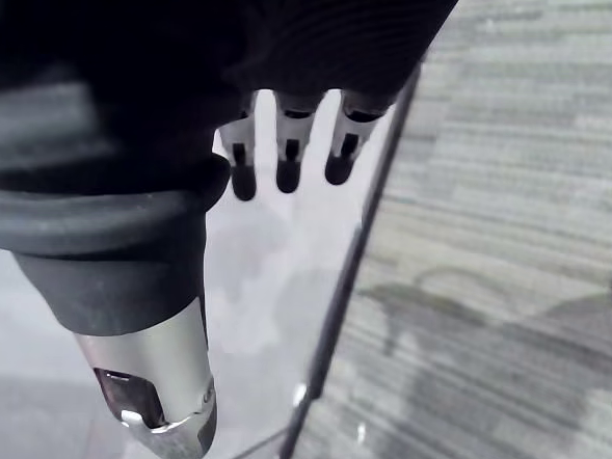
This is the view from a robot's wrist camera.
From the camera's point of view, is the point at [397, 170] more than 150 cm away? No.
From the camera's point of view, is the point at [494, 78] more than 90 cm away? No.
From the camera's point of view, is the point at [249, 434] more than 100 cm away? No.
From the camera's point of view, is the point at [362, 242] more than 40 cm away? Yes.
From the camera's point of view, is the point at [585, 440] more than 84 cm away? No.
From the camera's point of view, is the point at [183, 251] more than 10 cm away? No.
